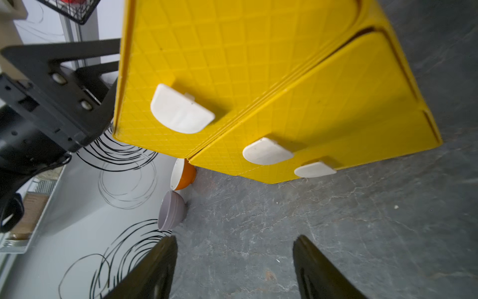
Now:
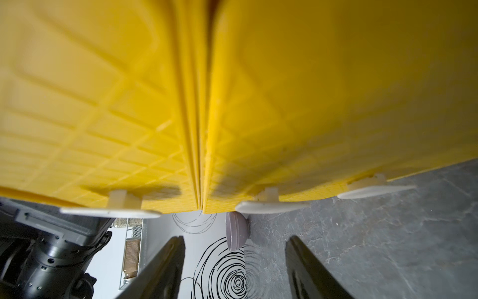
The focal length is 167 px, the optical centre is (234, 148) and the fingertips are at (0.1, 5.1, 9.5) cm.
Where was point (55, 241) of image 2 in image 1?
[9, 136]
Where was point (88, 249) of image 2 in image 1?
[41, 163]
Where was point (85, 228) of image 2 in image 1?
[87, 126]
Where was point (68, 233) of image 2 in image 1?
[68, 125]
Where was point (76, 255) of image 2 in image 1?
[26, 164]
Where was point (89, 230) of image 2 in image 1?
[90, 130]
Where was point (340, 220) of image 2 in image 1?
[280, 200]
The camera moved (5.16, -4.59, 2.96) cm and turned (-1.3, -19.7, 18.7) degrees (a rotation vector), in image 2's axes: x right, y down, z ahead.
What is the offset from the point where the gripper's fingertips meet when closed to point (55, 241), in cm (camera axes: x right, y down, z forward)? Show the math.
In image 1: (9, 136)
Lens distortion: small
With the camera's turn undone = (9, 136) rotated by (1.3, 19.7, -18.7) degrees = (127, 181)
Disparity in x = 127 - 55 = 72 px
Pixels from centre = 127 - 234 = -107 px
Depth = (focal length · move right - pixels from centre · move ahead) / disparity = (167 · 5.16 - (-107) · 2.96) / 72 = (861.72 - (-316.72)) / 72 = 1178.44 / 72 = 16.4 cm
Right of the camera ≈ -17.6 cm
Down from the camera ≈ 8.5 cm
From the fingertips = (right, down, depth) - fingertips = (-17.6, 8.5, 16.4) - (0.1, 5.1, 9.5) = (-17.7, 3.4, 6.9) cm
Would the fingertips close on that exact spot? no
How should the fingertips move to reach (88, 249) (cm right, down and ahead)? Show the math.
In image 1: (41, 163)
Lens distortion: small
With the camera's turn undone = (41, 163) rotated by (1.3, 19.7, -18.7) degrees = (149, 194)
Disparity in x = 149 - 88 = 61 px
Pixels from centre = 149 - 234 = -85 px
Depth = (focal length · move right - pixels from centre · move ahead) / disparity = (167 · 5.16 - (-85) · 2.96) / 61 = (861.72 - (-251.6)) / 61 = 1113.32 / 61 = 18.3 cm
Right of the camera ≈ -16.0 cm
Down from the camera ≈ 10.4 cm
From the fingertips = (right, down, depth) - fingertips = (-16.0, 10.4, 18.3) - (0.1, 5.1, 9.5) = (-16.1, 5.3, 8.8) cm
Would the fingertips close on that exact spot? no
